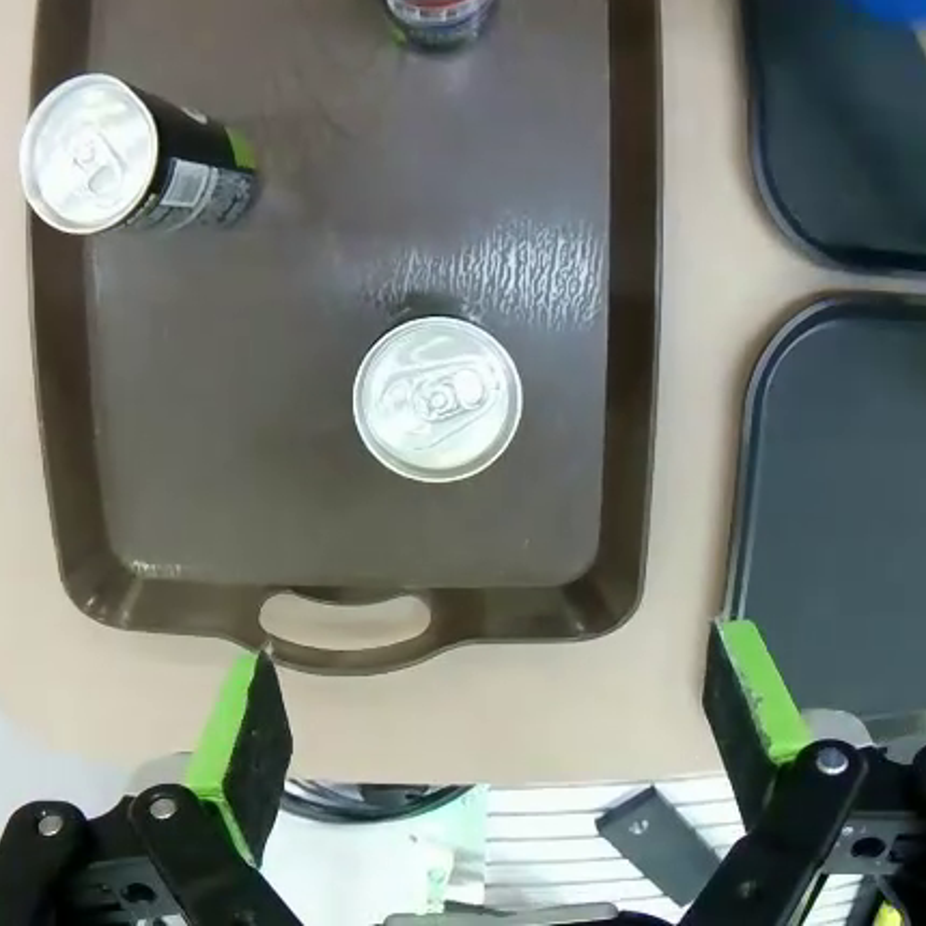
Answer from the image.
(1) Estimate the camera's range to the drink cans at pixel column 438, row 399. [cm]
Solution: About 23.5 cm from the camera.
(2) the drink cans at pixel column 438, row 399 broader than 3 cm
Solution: Yes.
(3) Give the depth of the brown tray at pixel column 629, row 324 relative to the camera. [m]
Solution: Roughly 0.346 m from the viewpoint.
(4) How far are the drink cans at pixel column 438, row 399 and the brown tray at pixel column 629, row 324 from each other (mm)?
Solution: It comes to 145 mm.
